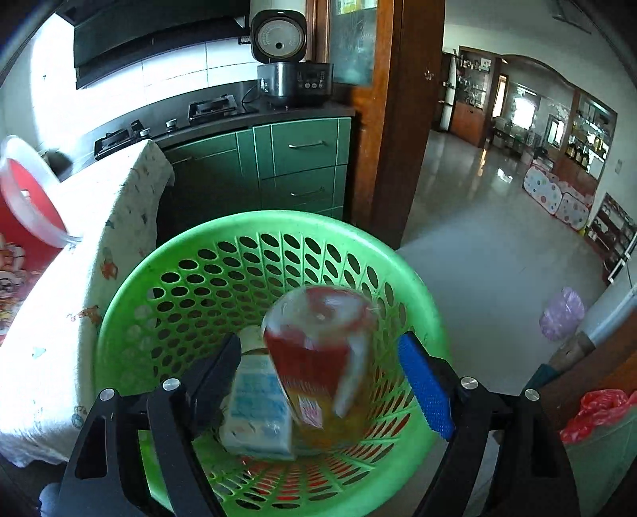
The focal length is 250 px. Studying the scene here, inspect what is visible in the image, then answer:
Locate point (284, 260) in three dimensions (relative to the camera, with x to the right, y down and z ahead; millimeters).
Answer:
(-36, -11, 264)

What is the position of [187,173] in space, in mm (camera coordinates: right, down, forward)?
(-433, -325, 689)

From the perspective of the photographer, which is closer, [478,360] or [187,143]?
[187,143]

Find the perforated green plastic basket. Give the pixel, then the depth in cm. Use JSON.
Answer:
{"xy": [198, 255], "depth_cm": 22.9}

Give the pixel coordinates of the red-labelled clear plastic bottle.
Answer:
[322, 357]

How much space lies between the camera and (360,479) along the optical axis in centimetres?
10.4

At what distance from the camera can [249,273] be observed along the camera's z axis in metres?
0.269

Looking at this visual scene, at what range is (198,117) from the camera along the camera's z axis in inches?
28.65

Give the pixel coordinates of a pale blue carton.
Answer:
(254,406)

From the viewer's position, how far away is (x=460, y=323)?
1.021 meters

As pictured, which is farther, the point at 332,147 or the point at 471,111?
the point at 471,111

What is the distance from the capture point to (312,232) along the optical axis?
23.8cm

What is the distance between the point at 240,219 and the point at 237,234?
0.016 meters

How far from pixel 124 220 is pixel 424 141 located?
1.072m

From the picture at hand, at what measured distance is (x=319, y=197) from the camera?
1016mm

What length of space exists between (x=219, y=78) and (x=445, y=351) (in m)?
1.354

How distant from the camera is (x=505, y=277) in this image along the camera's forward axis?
1.228 m

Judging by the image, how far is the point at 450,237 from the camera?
1473 millimetres

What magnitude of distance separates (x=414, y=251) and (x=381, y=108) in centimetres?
85.8

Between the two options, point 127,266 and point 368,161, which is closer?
point 127,266
